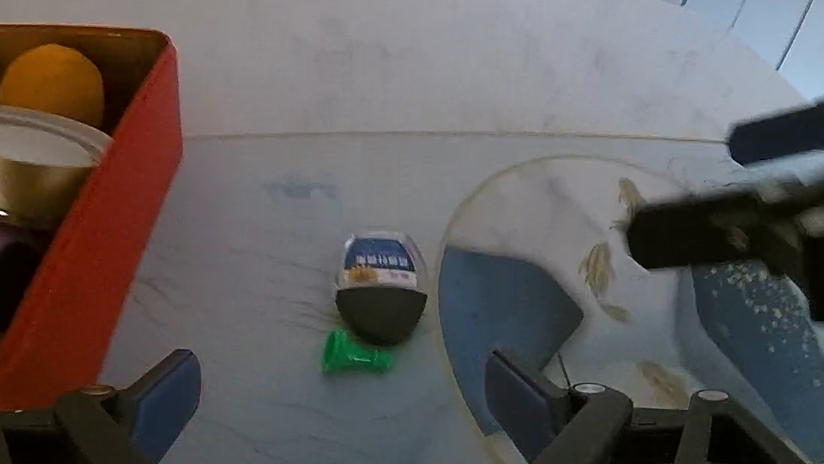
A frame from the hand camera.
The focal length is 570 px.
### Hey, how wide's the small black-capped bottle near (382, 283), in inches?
1.4 inches or so.

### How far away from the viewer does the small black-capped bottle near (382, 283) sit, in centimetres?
Roughly 22.0 centimetres from the viewpoint.

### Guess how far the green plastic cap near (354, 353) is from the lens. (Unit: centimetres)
That's 20.9 centimetres.

